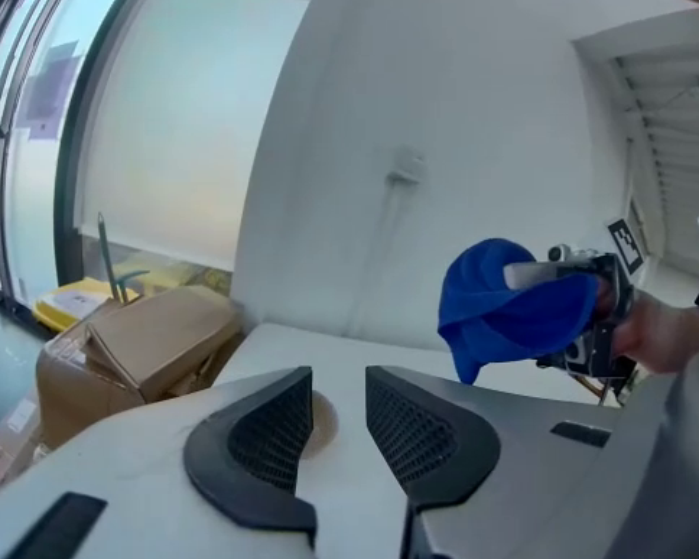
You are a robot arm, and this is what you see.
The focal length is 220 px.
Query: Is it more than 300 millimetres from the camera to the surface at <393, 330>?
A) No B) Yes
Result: B
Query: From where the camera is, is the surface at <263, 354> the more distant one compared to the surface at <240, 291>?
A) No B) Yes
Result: A
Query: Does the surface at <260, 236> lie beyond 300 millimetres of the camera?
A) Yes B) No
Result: A
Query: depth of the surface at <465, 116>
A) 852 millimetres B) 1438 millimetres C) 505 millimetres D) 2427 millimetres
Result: C
